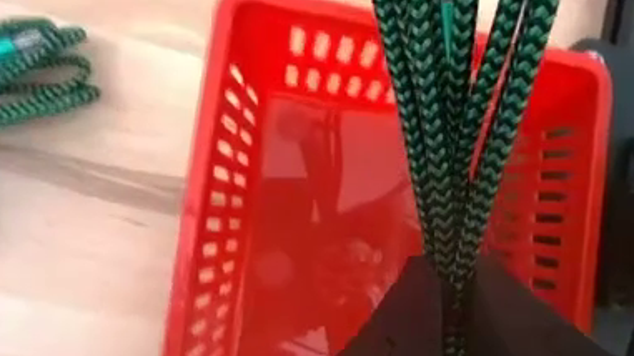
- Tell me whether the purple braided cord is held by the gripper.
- The held cord is green and black, not purple.
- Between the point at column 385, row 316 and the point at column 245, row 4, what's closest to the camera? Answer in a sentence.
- The point at column 385, row 316 is nearer.
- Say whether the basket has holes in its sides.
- Yes, it does.
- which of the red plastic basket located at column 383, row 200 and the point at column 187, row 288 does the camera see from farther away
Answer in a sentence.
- The red plastic basket located at column 383, row 200 is farther.
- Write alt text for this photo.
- A dark gripper holds a looped green and black braided cord over a red plastic basket on a pale wooden surface.
